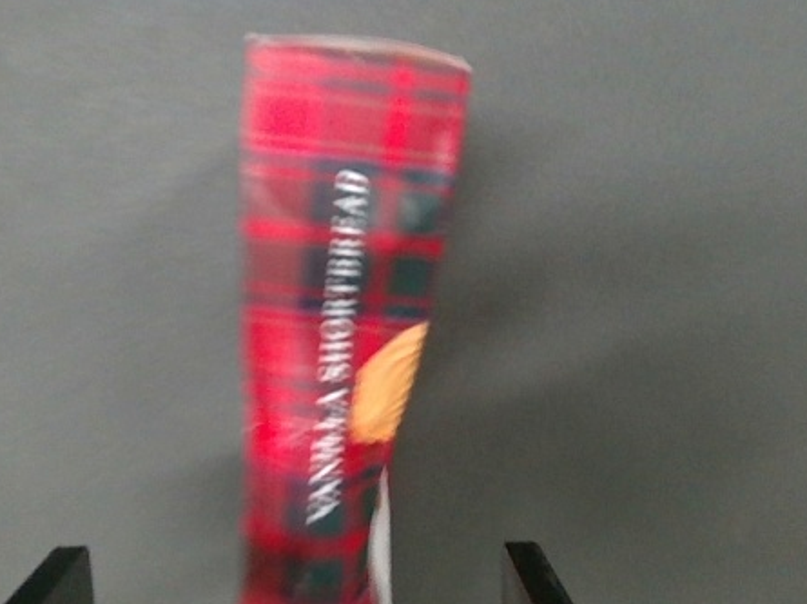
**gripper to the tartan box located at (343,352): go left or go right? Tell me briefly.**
With the gripper as reference, the tartan box located at (343,352) sits to the right.

